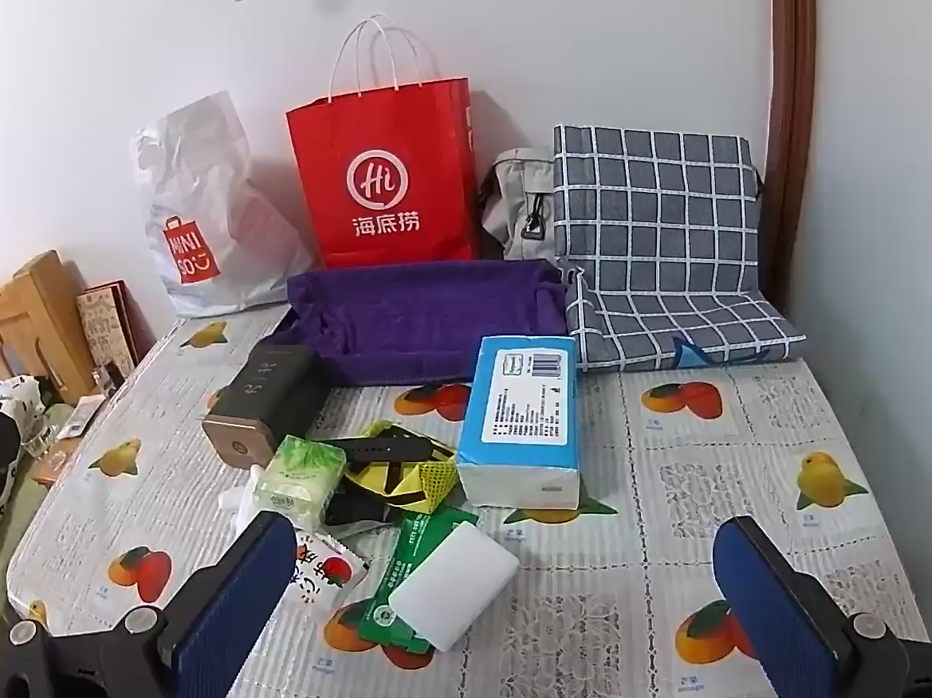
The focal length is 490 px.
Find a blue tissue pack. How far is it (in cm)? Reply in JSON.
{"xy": [519, 440], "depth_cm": 36.1}
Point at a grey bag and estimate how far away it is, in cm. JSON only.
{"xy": [519, 181], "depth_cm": 61.5}
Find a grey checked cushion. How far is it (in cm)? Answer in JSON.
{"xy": [656, 217], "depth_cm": 55.9}
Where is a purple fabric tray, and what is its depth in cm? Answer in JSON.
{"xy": [382, 325], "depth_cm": 59.0}
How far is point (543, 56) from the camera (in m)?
0.595
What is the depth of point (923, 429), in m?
0.404
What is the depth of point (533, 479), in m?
0.353
